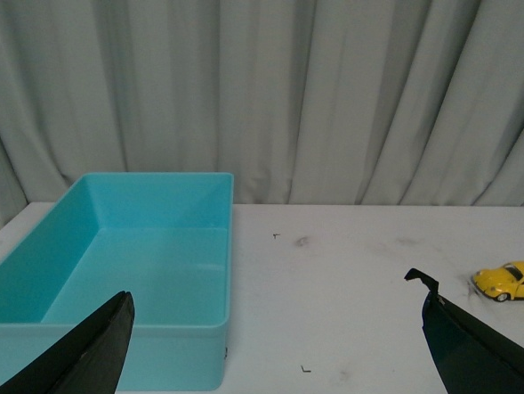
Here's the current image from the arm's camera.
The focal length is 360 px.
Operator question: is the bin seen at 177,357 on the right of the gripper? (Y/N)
N
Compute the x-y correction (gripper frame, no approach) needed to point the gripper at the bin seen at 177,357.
left by 2.5 inches, down by 7.8 inches
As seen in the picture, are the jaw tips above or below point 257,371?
above
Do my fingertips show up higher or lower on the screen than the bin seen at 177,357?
higher
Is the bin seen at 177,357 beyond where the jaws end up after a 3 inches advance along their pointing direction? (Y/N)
Y
